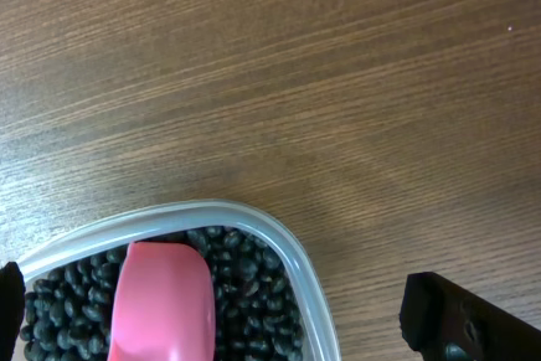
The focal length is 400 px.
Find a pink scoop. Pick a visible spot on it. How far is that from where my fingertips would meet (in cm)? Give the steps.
Where the fingertips would meet: at (218, 290), depth ~ 9.5 cm
Pink scoop: at (164, 304), depth ~ 16.8 cm
Ahead = object depth - fingertip depth = 16.8 - 9.5 = 7.3 cm
Right of the fingertips ~ -2.3 cm
Down from the fingertips ~ 3.3 cm
Straight-line distance = sqrt(ahead**2 + right**2 + down**2) = sqrt(7.3**2 + (-2.3)**2 + 3.3**2) = 8.3 cm
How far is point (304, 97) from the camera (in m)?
0.237
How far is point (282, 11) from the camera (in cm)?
23.8
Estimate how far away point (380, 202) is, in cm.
23.1
